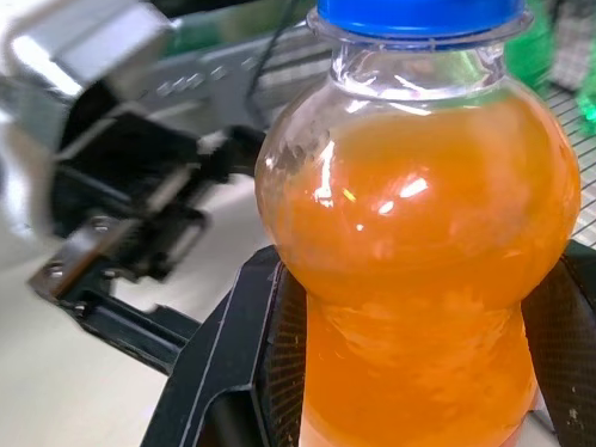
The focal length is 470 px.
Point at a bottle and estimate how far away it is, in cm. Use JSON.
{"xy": [419, 179], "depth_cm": 6.5}
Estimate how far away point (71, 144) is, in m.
0.139
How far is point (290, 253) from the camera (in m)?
0.073
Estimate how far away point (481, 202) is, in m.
0.066
